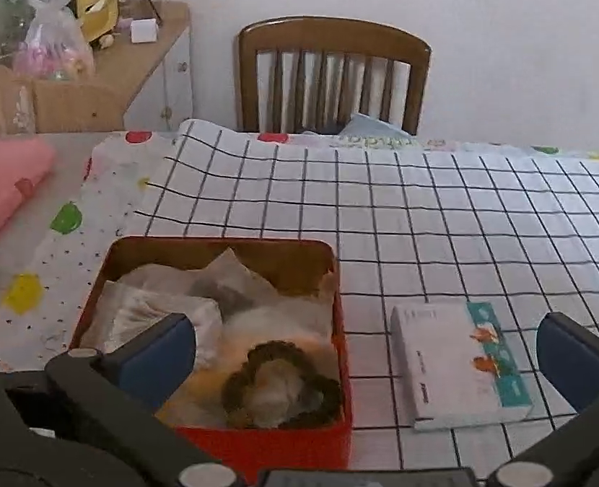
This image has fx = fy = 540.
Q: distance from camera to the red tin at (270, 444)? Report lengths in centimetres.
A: Seen from the camera, the red tin at (270, 444) lies at a depth of 29.0cm.
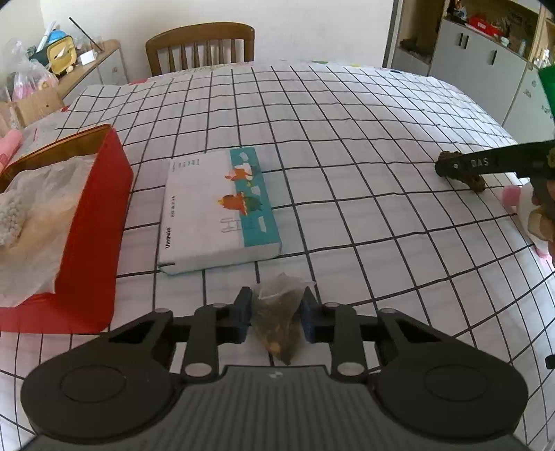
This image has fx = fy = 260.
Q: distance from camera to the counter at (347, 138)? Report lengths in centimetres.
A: Seen from the camera, the counter at (347, 138) lies at a depth of 28.6cm.
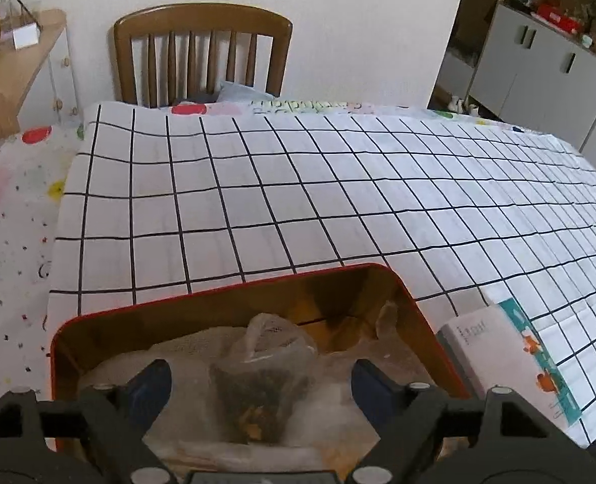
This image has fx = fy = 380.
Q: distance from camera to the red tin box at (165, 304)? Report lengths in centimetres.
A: Seen from the camera, the red tin box at (165, 304) lies at a depth of 16.9cm.
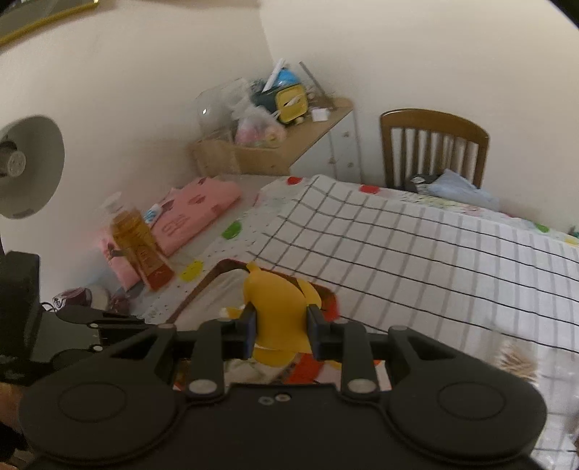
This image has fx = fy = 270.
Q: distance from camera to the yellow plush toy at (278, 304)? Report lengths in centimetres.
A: Seen from the camera, the yellow plush toy at (278, 304) lies at a depth of 12.1cm.
